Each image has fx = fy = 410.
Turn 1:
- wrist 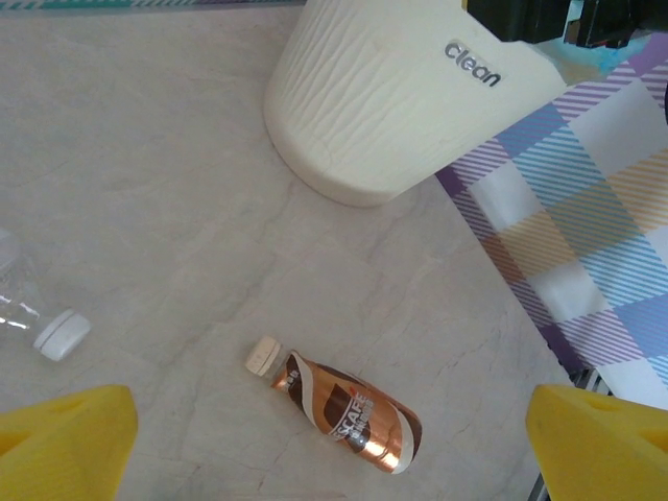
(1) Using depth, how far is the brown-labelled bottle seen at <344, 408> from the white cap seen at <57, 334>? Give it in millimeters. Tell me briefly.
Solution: 216 millimetres or so.
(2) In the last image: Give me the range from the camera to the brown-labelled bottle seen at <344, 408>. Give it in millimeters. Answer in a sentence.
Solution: It's roughly 337 millimetres from the lens.
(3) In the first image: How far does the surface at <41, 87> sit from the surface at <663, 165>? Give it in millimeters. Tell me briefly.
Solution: Roughly 673 millimetres.
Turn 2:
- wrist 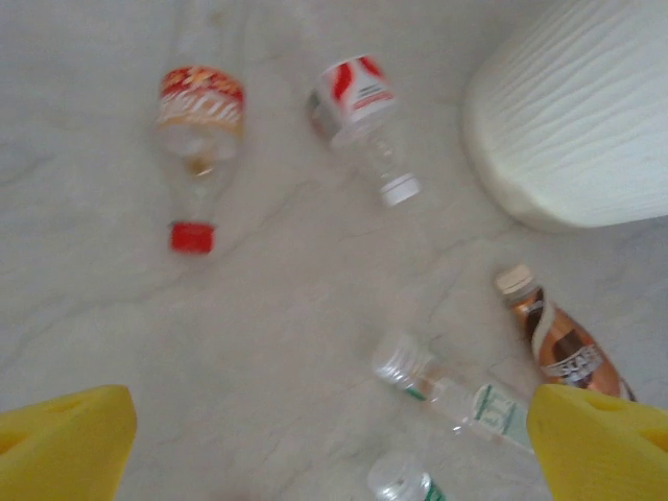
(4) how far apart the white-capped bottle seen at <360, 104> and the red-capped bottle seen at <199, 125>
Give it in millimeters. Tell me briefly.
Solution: Straight line: 126 millimetres.
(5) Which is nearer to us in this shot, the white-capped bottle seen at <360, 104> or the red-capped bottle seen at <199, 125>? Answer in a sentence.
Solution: That would be the red-capped bottle.
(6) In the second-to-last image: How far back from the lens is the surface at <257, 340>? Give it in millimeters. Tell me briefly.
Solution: Around 375 millimetres.
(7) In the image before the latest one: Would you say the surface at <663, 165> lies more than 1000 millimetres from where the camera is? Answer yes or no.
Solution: no
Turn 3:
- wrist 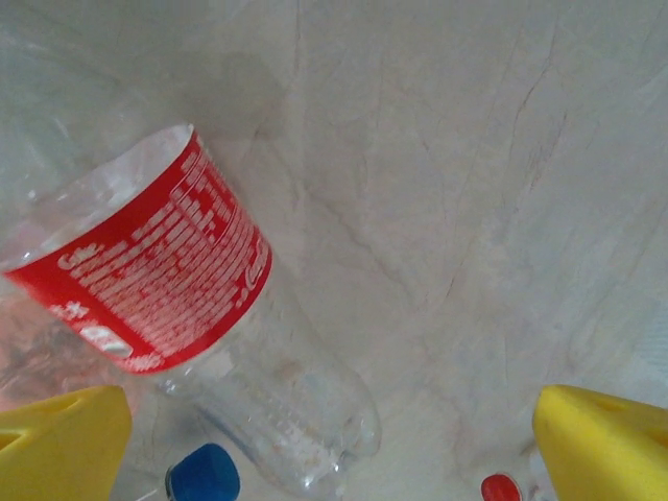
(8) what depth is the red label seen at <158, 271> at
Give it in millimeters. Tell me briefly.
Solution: Roughly 99 millimetres.
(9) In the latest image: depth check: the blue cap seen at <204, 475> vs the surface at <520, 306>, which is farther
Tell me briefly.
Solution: the surface at <520, 306>
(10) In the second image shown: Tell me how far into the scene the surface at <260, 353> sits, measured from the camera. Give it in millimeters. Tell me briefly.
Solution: Estimated at 324 millimetres.
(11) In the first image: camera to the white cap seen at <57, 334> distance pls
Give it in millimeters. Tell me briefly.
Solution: Roughly 262 millimetres from the viewpoint.
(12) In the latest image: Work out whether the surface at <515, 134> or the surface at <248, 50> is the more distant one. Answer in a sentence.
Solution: It would be the surface at <515, 134>.
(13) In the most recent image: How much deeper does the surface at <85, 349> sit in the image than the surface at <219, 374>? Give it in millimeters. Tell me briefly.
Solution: Estimated 43 millimetres.
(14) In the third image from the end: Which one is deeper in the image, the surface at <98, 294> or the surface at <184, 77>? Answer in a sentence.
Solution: The surface at <184, 77> is farther.
